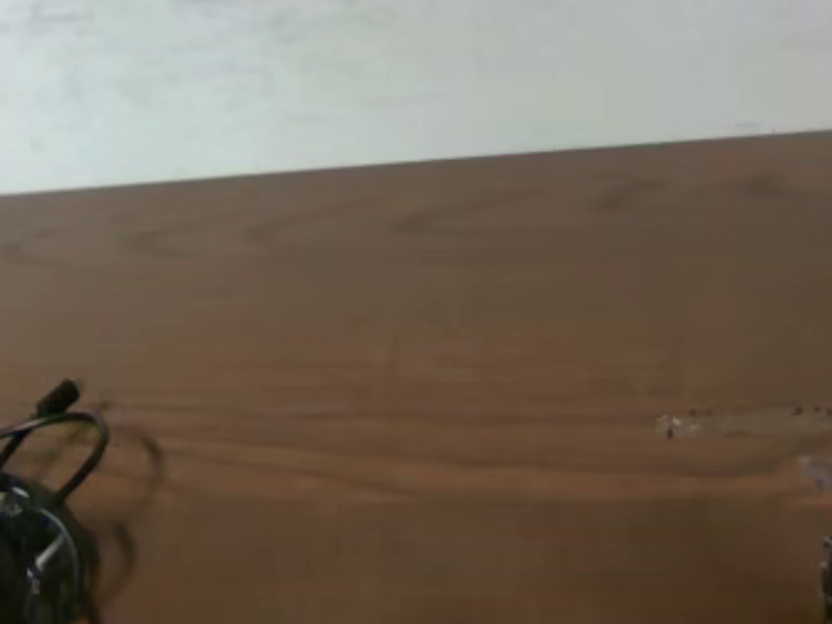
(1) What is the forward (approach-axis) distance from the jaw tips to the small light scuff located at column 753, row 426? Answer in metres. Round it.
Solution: 0.20 m
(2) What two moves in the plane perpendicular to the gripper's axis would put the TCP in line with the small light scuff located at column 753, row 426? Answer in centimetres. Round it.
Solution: 14 cm right, 12 cm down
